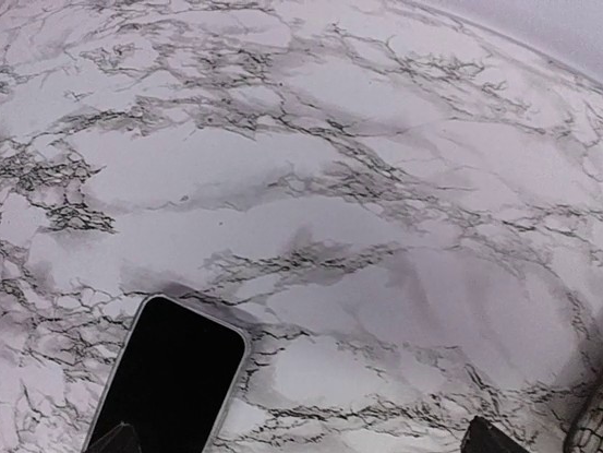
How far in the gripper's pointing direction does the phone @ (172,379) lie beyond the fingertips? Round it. 9 cm.
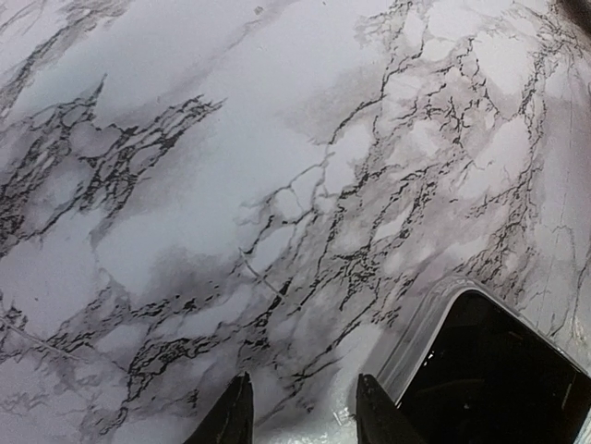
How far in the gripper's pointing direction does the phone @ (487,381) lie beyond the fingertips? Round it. 1 cm.
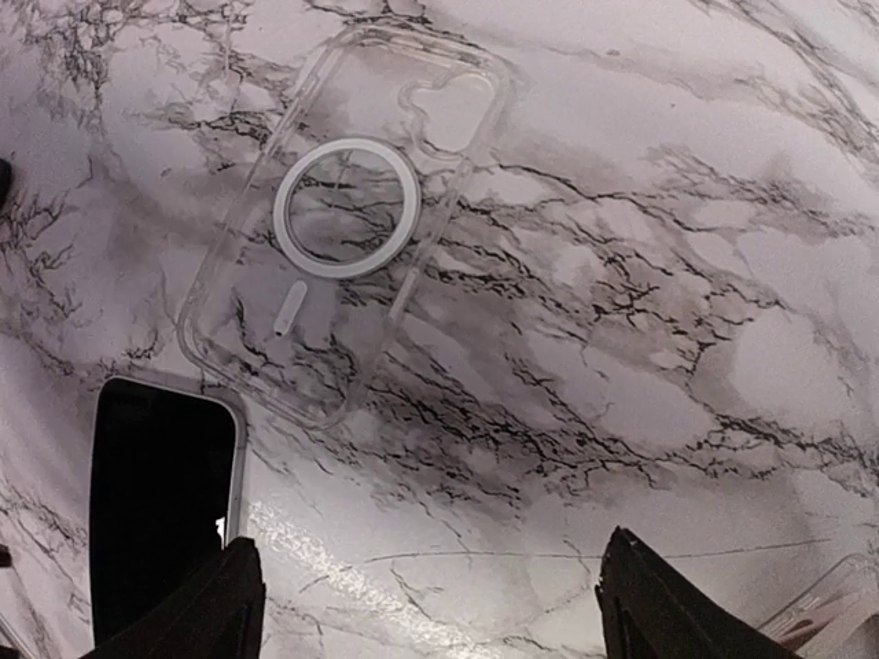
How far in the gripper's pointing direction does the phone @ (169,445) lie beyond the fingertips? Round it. 6 cm.
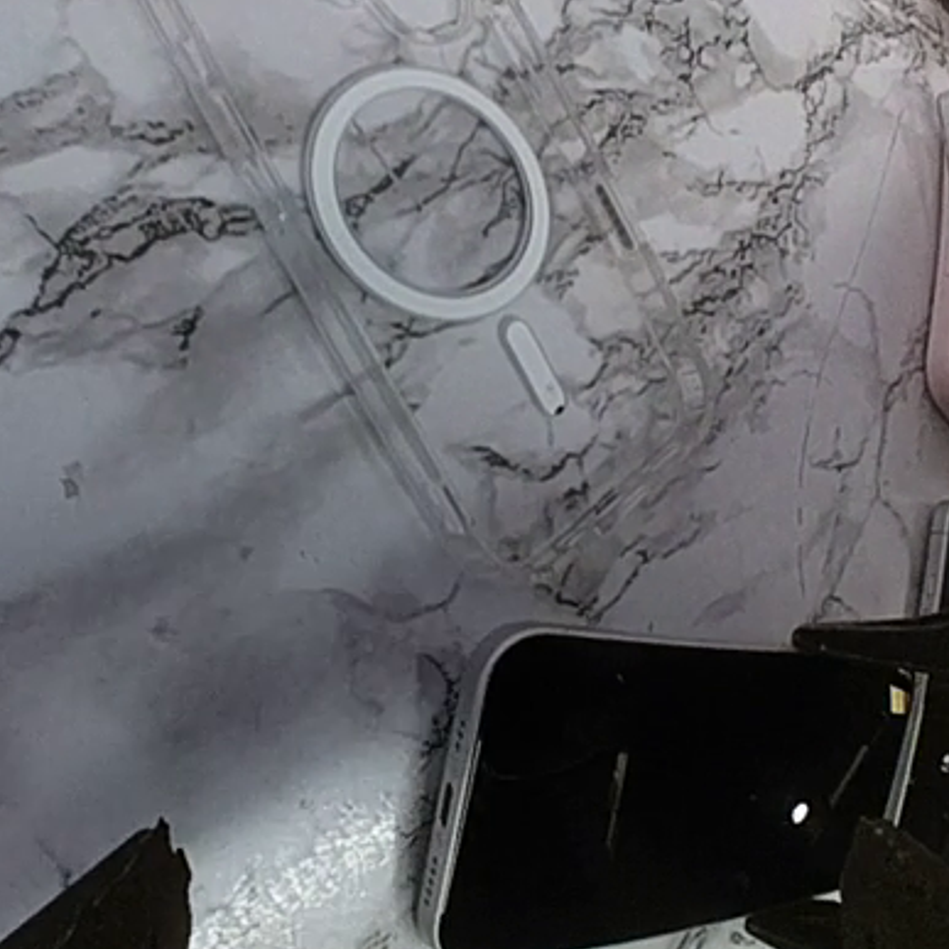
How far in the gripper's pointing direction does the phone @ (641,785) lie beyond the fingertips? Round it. 5 cm.
